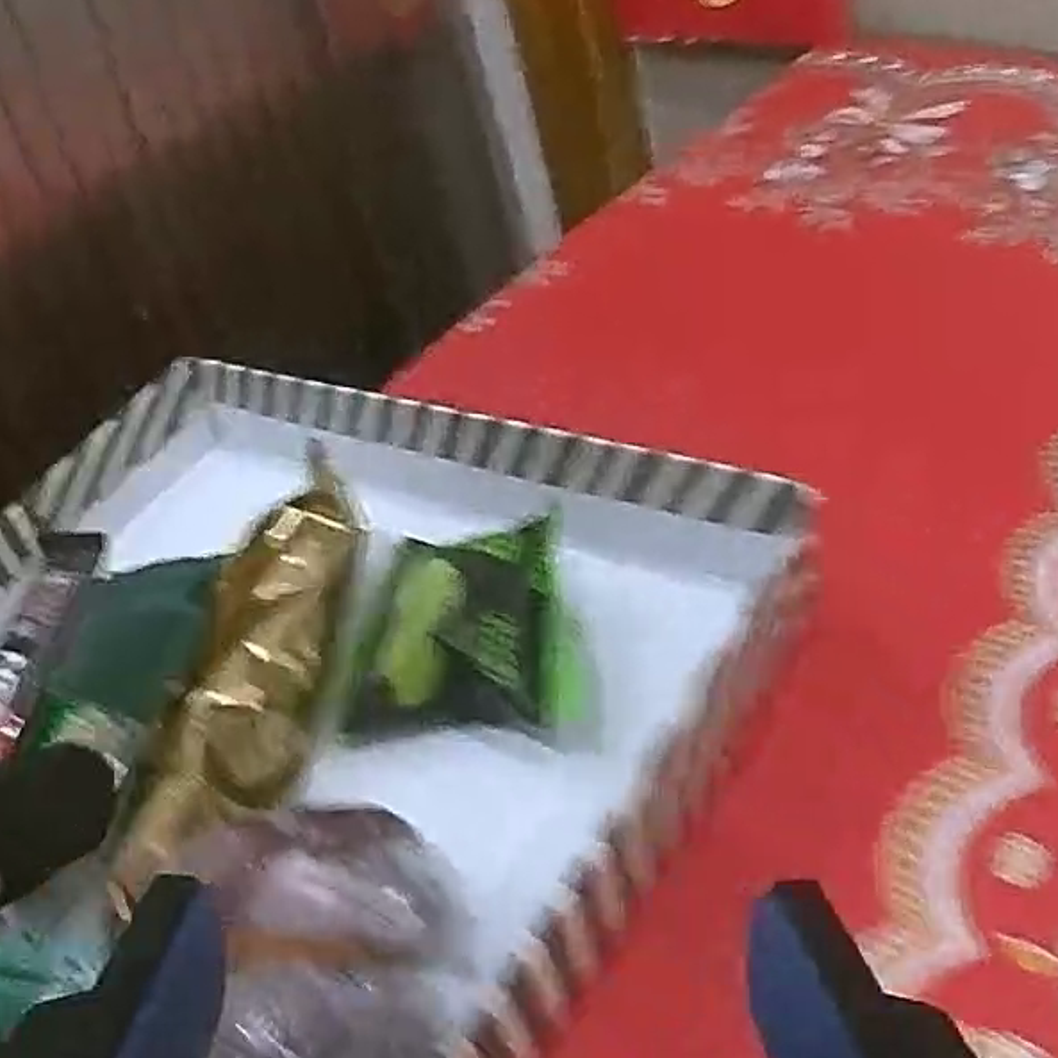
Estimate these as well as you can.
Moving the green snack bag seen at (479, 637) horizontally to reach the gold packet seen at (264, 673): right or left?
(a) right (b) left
b
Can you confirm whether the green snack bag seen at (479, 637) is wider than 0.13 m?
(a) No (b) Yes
a
